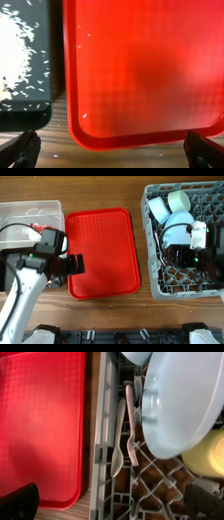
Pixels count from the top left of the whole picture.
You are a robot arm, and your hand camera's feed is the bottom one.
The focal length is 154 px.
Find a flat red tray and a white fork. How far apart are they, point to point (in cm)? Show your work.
Flat red tray: at (32, 421), depth ~ 38.3 cm
White fork: at (131, 420), depth ~ 30.5 cm
Difference across the image ~ 23.8 cm
Depth difference = 38.3 - 30.5 = 7.8 cm
Straight-line distance = sqrt(difference across the image**2 + depth difference**2) = sqrt(23.8**2 + 7.8**2) = 25.0 cm
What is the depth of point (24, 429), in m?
0.385
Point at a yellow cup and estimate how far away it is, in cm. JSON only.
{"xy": [223, 454], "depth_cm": 17.4}
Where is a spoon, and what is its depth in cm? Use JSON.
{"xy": [117, 452], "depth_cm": 28.8}
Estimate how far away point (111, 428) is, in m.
0.280
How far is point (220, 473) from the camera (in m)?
0.178
